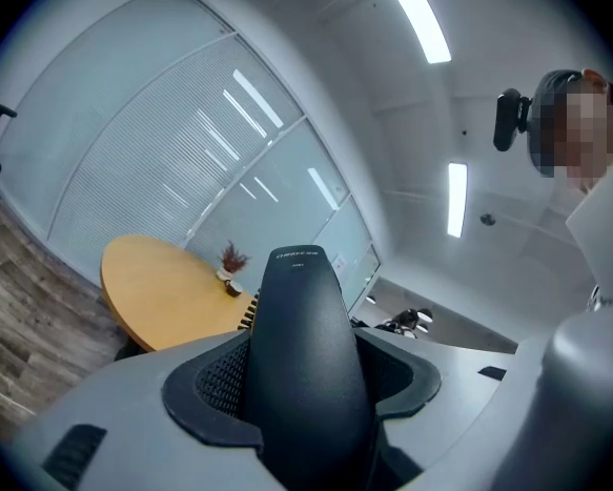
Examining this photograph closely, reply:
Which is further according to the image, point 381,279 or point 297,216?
point 381,279

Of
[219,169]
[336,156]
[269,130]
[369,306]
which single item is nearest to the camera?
[219,169]

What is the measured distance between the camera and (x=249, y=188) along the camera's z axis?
48.69 inches

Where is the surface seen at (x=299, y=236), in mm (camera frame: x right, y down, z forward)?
(-77, -101, 1674)

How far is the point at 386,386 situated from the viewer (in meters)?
0.063

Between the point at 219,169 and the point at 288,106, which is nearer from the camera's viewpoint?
the point at 219,169

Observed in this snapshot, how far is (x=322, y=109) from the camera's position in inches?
54.26

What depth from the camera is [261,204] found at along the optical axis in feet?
4.384

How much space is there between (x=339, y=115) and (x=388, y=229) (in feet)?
7.003

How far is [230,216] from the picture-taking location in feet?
3.951

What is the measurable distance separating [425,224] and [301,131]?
2.953 meters

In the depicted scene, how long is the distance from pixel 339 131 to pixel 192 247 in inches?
74.13

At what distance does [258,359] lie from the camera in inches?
3.11

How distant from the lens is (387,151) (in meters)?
2.174

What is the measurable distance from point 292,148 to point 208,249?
116.4cm

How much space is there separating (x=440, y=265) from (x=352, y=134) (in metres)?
2.833

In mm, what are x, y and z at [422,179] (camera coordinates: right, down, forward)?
(1883, -1094, 2181)

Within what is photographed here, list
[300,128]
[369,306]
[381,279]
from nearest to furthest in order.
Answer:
[300,128] → [381,279] → [369,306]

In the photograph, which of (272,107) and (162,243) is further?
(272,107)

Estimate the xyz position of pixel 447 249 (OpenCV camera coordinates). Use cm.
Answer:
(288.4, 5.7, 265.2)

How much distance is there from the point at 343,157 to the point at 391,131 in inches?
41.92

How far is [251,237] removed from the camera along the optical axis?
1364mm

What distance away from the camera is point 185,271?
704 millimetres
